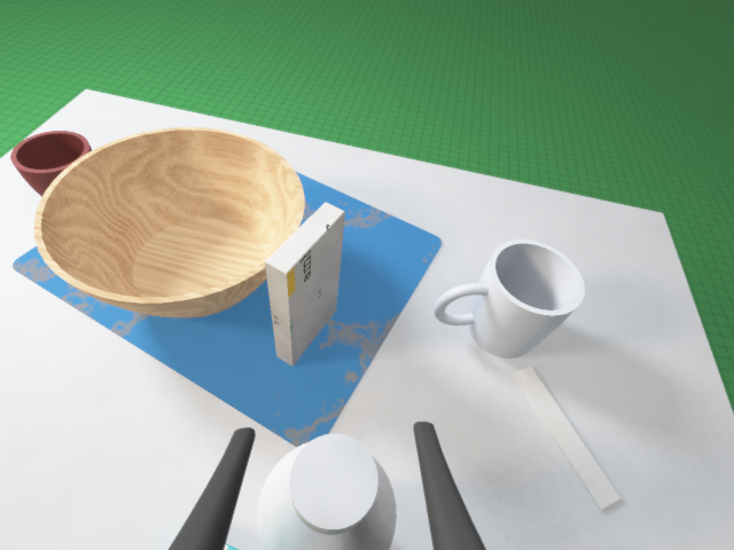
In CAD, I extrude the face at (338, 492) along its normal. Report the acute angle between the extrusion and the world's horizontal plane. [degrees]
90°
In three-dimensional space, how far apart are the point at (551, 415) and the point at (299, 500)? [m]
0.30 meters
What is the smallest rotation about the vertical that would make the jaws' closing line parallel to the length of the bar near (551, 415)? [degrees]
69°
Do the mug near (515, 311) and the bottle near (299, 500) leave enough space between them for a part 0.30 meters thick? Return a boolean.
false
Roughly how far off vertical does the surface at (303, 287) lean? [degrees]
0°
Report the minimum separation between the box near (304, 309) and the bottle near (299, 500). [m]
0.11 meters
